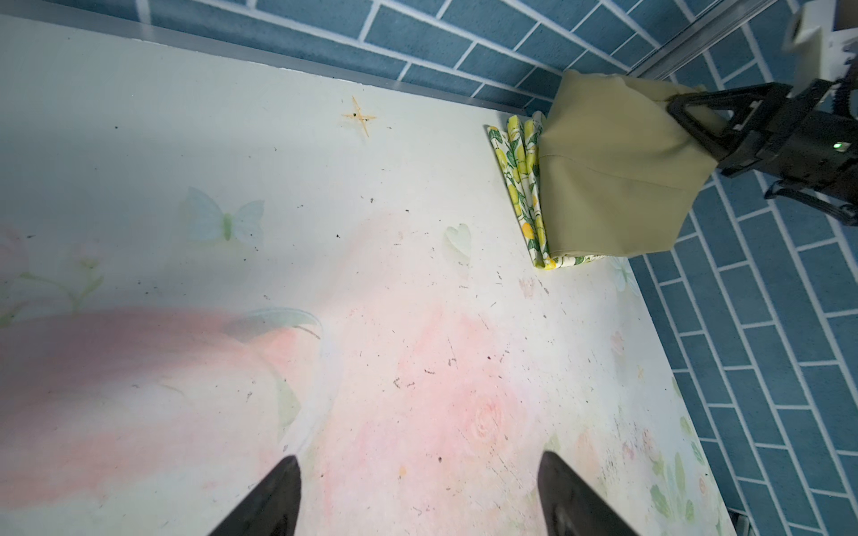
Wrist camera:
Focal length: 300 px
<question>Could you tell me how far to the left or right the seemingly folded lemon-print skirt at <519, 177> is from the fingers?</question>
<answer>Right by 13.2 centimeters</answer>
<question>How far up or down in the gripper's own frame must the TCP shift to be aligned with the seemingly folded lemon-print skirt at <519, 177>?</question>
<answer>Up by 3.6 centimeters</answer>
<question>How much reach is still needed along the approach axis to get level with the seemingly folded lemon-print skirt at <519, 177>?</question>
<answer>33.3 centimeters</answer>
